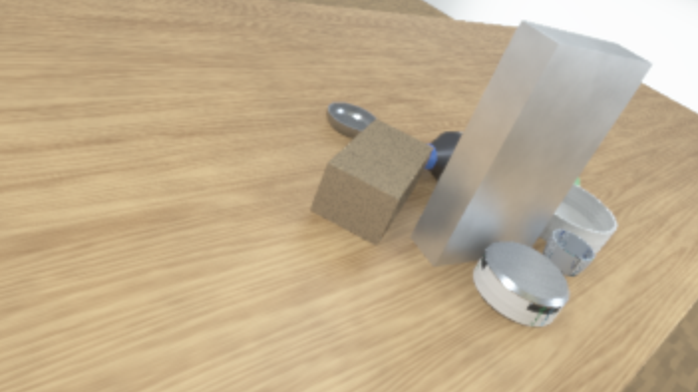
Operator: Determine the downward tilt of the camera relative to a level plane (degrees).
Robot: 31
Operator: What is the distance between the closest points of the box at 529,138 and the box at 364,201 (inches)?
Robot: 1
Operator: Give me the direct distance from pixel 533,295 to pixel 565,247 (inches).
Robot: 7
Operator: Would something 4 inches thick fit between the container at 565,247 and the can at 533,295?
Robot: No.
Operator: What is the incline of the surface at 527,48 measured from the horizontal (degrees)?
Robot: 90
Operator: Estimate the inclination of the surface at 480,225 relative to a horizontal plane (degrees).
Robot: 90
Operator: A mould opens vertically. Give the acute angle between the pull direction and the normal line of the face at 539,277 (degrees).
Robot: 0
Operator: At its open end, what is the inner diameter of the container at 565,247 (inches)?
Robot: 2
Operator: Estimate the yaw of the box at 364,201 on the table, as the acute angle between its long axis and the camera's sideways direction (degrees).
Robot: 68
